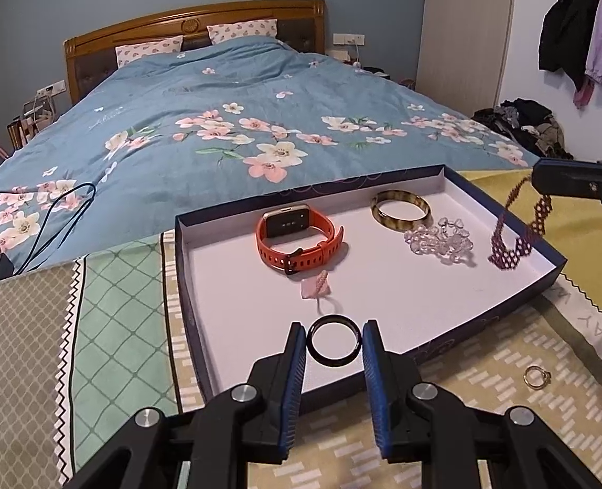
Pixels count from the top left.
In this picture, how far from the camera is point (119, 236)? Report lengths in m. 0.397
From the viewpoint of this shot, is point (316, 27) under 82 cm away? no
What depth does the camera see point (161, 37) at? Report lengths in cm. 161.2
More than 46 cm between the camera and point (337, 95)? yes
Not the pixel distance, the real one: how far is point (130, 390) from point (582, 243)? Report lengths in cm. 46.4
